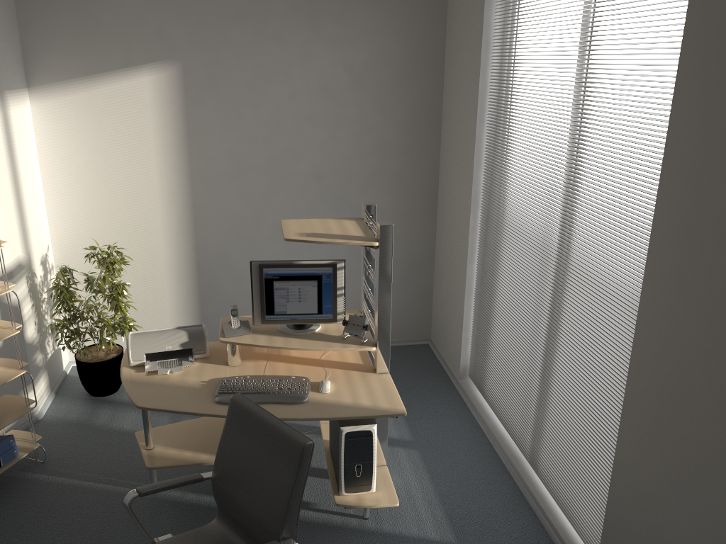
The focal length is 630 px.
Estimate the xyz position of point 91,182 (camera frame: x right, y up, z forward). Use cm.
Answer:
(-200, 66, 465)

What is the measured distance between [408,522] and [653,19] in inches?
106

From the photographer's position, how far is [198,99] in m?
4.59

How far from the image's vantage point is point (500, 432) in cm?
411

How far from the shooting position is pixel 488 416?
4289mm

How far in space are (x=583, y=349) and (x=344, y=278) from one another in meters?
1.29

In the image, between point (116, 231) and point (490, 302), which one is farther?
point (116, 231)

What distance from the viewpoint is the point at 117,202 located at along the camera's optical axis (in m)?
4.72

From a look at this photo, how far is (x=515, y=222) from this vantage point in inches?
148

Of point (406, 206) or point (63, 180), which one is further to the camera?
point (406, 206)

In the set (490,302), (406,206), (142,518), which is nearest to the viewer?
(142,518)

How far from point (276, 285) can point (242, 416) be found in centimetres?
107

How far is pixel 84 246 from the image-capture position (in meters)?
4.78

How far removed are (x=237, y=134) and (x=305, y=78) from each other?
0.65 metres

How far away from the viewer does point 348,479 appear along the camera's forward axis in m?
3.31

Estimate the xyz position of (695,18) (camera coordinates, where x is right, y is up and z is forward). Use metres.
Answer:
(1.10, 0.84, 2.08)

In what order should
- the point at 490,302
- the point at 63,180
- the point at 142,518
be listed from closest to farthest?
the point at 142,518 → the point at 490,302 → the point at 63,180

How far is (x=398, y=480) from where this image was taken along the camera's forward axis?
12.2 feet

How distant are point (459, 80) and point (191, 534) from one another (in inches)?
134

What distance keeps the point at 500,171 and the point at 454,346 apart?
149 cm

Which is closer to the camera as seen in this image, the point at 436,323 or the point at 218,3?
the point at 218,3

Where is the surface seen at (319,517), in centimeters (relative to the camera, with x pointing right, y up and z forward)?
(-24, -133, 340)

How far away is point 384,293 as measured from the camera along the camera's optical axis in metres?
3.28
